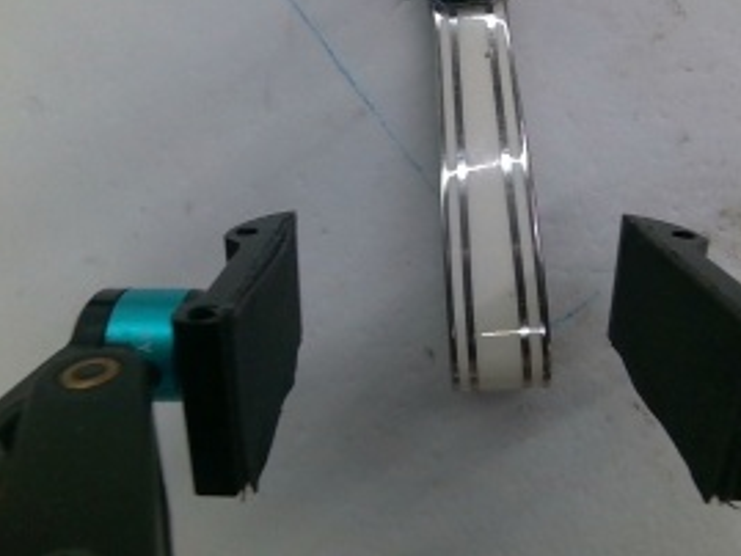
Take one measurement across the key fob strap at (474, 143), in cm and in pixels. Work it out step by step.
True size ≈ 1.5 cm
Edge pixels: (445, 146), (525, 140)
Size in pixels = sqrt((525 - 445)^2 + (146 - 140)^2) = 80 px
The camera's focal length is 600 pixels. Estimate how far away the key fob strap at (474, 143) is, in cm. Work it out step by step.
Distance from the camera = focal length * true size / size in pixels = 600 * 1.5 / 80 = 11.2 cm
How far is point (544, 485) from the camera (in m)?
0.122
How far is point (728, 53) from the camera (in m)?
0.118
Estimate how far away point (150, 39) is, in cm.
13.1
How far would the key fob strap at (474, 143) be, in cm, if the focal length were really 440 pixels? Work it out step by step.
Distance from the camera = focal length * true size / size in pixels = 440 * 1.5 / 80 = 8.2 cm
